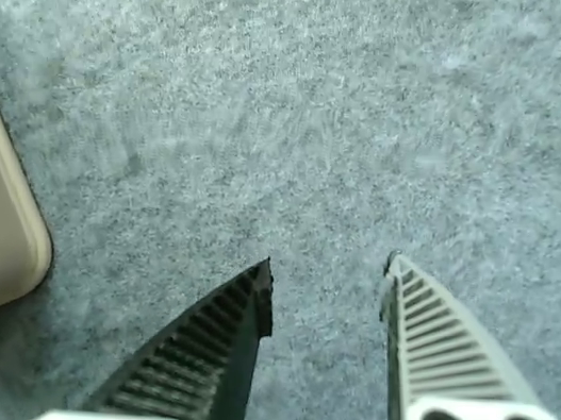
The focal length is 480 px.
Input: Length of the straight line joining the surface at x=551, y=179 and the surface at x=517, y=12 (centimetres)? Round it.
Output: The distance separating the surface at x=551, y=179 and the surface at x=517, y=12 is roughly 6 centimetres.
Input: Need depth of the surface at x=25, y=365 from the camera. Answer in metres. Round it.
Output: In this image, the depth of the surface at x=25, y=365 is roughly 0.18 metres.
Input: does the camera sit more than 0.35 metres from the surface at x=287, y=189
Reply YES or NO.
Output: NO
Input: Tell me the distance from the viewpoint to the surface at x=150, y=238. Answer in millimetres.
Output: The surface at x=150, y=238 sits 178 millimetres from the camera.
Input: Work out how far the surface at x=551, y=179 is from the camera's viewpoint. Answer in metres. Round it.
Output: Measured from the camera, the surface at x=551, y=179 is 0.16 metres away.
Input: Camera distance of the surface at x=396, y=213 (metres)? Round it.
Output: From where the picture was taken, the surface at x=396, y=213 is about 0.16 metres away.
